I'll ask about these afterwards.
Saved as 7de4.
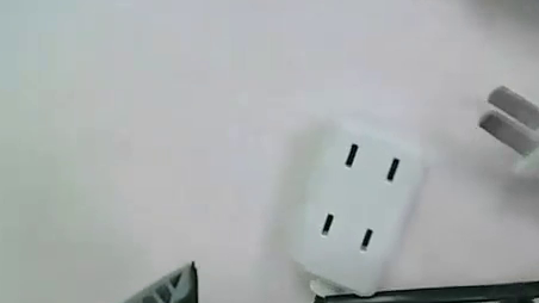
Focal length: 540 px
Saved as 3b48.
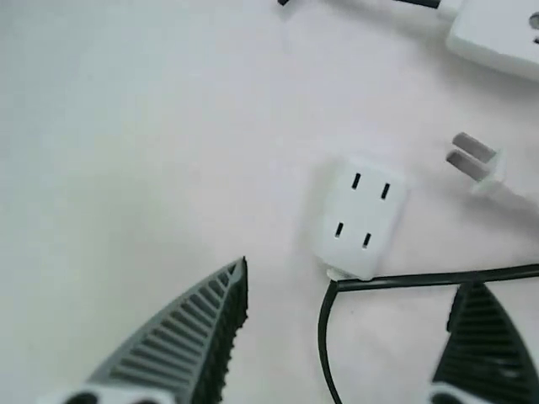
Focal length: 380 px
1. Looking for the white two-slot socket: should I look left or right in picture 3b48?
Right
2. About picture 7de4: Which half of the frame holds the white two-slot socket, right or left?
Right
